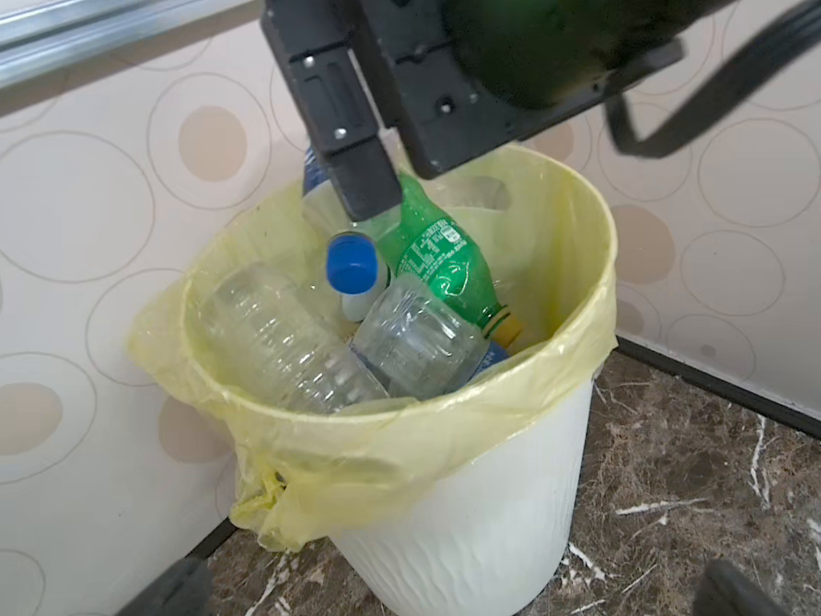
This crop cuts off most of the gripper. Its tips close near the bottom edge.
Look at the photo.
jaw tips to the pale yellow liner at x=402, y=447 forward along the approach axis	0.104 m
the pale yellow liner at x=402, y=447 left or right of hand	left
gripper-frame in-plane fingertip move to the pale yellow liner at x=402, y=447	0.020 m left; 0.059 m down
